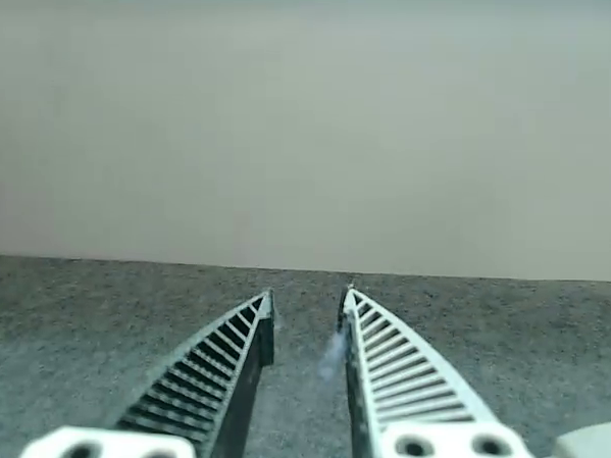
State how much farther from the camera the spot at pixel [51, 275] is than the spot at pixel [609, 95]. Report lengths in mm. About 68 mm.
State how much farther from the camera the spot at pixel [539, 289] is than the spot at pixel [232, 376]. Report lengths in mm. About 261 mm.
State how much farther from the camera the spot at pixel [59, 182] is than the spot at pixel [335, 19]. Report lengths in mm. About 68 mm.
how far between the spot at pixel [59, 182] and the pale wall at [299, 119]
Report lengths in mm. About 208 mm.
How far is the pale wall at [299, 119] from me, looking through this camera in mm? About 343 mm.
